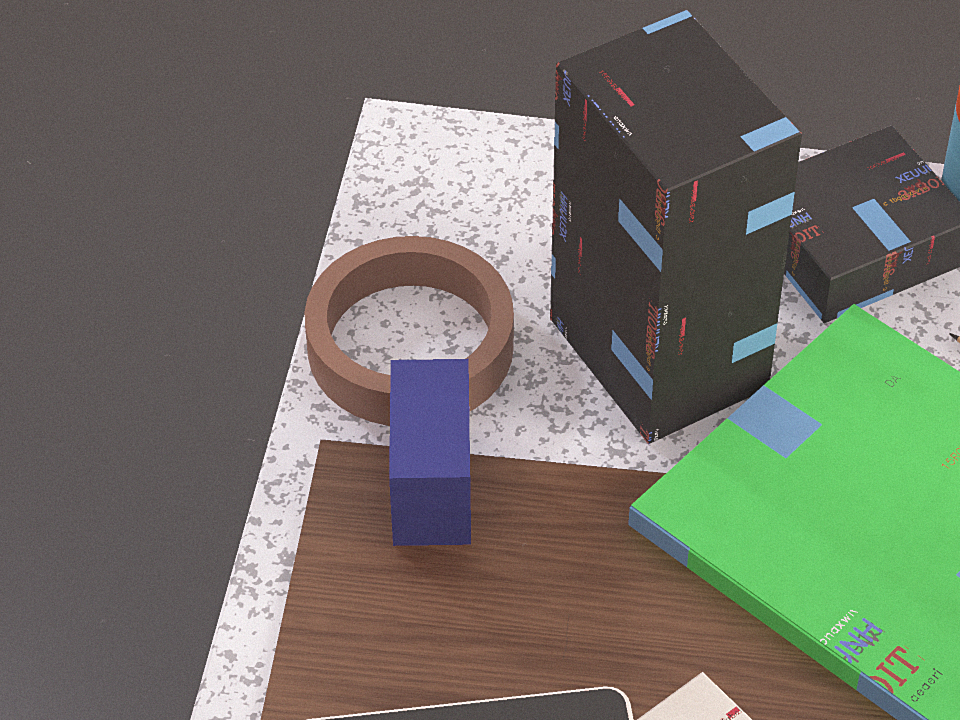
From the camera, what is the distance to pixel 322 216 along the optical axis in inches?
85.83

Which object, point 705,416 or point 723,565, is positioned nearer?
point 723,565

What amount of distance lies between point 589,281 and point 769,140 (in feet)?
0.426

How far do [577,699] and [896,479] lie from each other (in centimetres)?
18.0

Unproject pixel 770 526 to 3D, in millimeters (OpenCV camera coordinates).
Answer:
(126, 72, 1092)

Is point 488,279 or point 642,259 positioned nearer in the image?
point 642,259

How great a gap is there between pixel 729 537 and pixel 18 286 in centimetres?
116.3

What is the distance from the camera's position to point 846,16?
233.9cm

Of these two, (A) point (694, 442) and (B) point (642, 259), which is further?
(A) point (694, 442)

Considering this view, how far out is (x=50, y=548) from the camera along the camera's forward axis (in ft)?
6.417

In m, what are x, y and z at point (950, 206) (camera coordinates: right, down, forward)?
(0.223, -0.073, 1.191)

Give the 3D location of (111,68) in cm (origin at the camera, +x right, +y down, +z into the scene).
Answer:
(-33.7, -26.6, 230.0)

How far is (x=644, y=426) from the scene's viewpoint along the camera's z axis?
1.136 meters

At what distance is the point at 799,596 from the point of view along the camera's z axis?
1.069 metres

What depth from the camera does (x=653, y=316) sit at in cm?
107.7

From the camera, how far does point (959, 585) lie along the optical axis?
42.19 inches

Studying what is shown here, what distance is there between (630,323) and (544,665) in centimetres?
15.5

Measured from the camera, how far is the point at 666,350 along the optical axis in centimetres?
109.5

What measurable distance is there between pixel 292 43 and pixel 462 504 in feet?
4.262

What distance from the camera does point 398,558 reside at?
43.27 inches

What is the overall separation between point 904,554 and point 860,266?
0.502 feet
